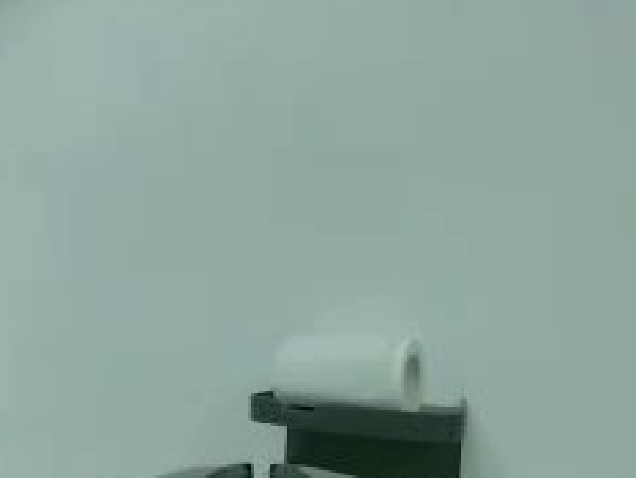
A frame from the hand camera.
Question: Could a parallel gripper set to 1.4 in close around the roll?
A. Yes B. No
Answer: B.

Question: I'd like the distance from the camera to the roll.
A. 5.8 in B. 11.0 in
Answer: B.

Question: Give me a length estimate for the roll.
A. 8.2 in B. 2.3 in C. 4.4 in
Answer: C.

